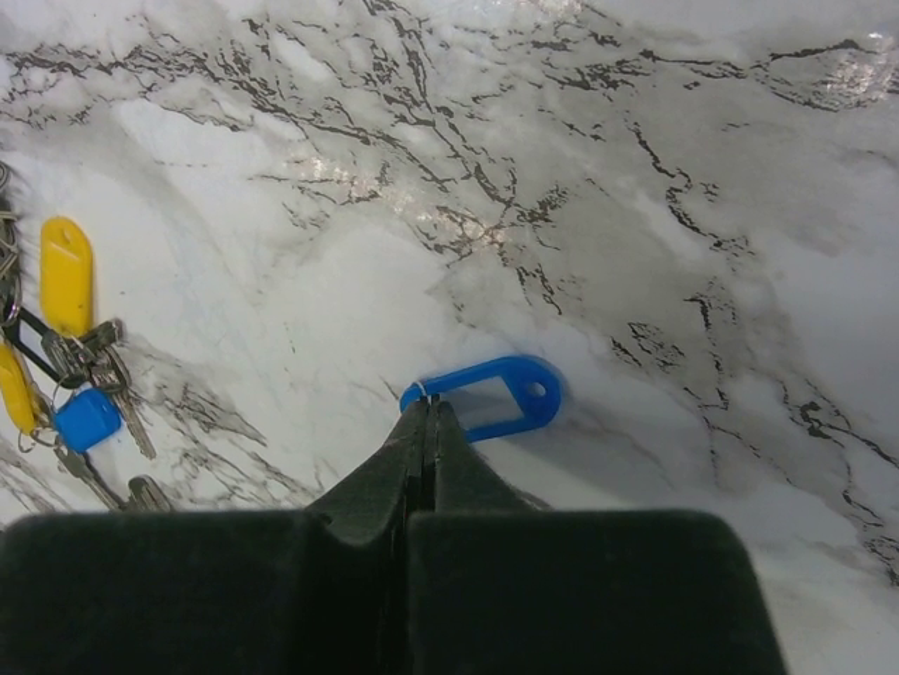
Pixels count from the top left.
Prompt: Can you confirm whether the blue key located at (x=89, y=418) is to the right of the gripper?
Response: no

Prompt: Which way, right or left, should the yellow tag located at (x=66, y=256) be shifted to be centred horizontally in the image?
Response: right

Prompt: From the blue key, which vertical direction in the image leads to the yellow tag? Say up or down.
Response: up

